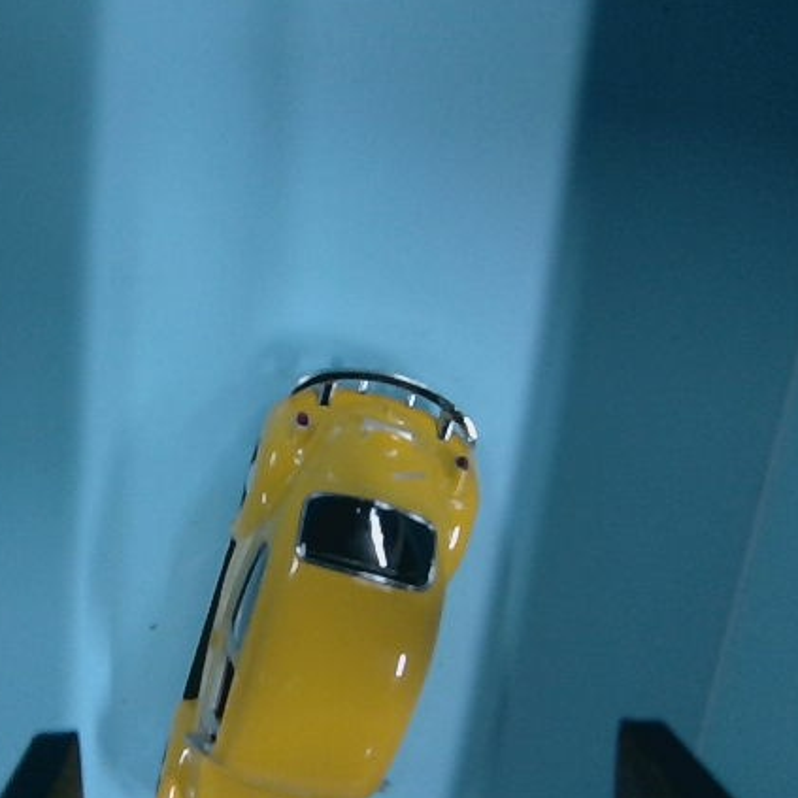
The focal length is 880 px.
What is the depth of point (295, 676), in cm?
17.1
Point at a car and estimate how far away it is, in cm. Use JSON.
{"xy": [359, 506], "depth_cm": 17.3}
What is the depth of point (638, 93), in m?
0.184
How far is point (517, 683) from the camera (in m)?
0.220
